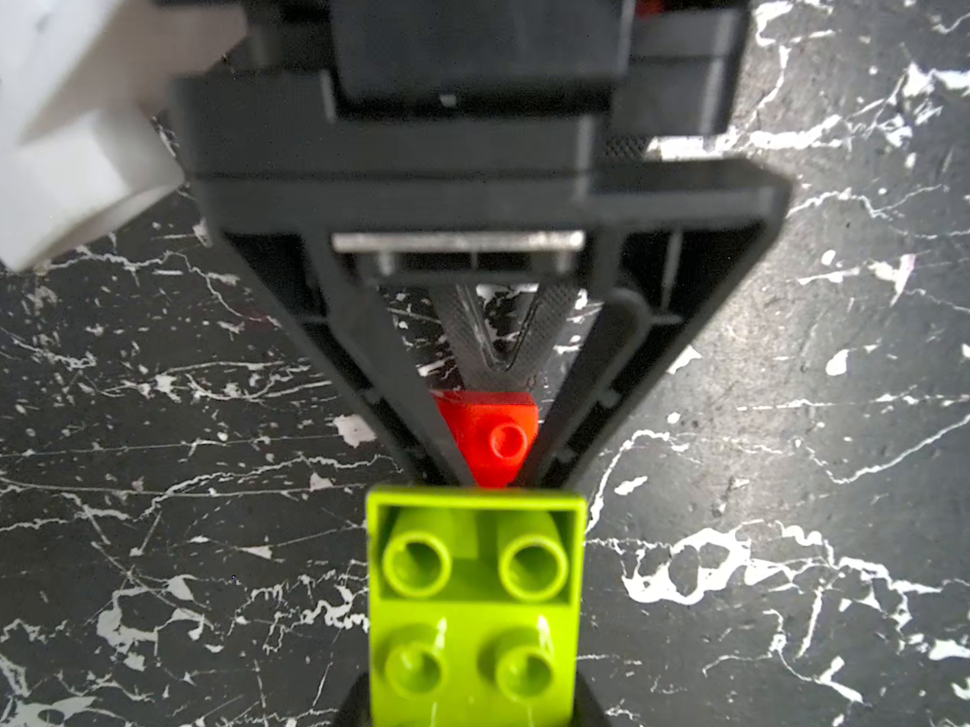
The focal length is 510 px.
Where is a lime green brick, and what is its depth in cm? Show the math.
Position in the image: (471, 556)
Opposite edges: (370, 641), (577, 641)
Span in the image = 577 - 370 = 207 px
Actual span ≈ 3.3 cm
Depth = focal length × actual span / span in the image = 510 × 3.3 / 207 = 8.1 cm
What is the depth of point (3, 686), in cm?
19.0
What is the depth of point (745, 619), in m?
0.180
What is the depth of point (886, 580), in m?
0.177
